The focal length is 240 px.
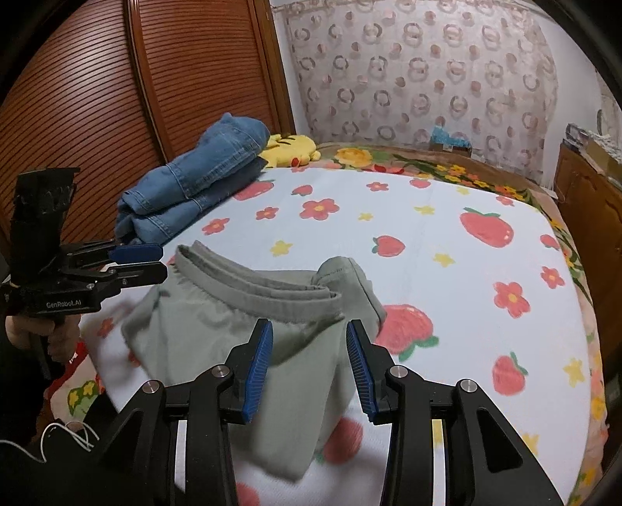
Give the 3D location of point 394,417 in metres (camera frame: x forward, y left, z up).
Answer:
(0.065, -0.027, -0.046)

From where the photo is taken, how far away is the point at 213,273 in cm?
21.0

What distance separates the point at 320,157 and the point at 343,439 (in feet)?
4.216

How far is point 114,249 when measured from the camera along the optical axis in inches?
7.47

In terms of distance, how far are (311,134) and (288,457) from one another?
2.698 meters

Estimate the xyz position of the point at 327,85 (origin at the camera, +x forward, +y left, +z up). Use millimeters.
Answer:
(1925, -193, 1702)

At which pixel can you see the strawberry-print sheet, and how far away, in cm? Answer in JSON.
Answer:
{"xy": [428, 303], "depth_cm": 18.3}

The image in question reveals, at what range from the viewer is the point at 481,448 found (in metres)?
0.043

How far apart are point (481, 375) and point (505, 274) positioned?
114mm

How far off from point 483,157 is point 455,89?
1.919 ft

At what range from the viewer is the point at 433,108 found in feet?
5.045

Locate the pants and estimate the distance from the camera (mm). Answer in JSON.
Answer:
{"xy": [218, 323], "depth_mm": 176}

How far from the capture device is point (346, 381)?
0.459ft

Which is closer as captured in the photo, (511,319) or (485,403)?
(485,403)

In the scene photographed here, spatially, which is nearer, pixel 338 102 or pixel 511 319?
pixel 511 319

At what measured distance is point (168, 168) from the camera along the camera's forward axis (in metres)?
0.337

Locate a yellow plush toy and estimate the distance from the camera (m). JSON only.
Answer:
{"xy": [291, 148], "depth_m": 1.116}

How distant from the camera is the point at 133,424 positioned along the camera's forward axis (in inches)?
2.04

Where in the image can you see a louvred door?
[116,97]

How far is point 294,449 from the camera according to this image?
113 millimetres

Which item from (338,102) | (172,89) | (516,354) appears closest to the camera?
(516,354)
